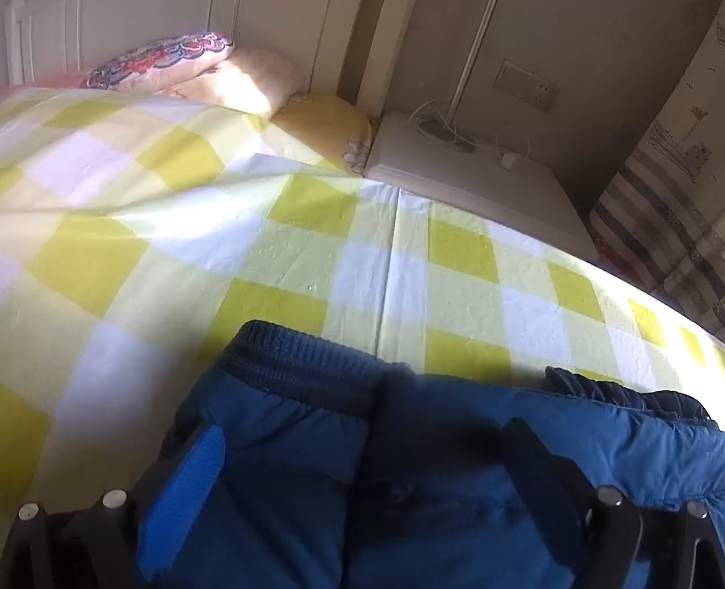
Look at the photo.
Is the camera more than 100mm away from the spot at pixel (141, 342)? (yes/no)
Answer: yes
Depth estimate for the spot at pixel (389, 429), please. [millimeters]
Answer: 113mm
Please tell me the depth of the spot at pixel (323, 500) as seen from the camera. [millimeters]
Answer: 98mm
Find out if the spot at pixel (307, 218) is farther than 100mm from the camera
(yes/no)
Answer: yes
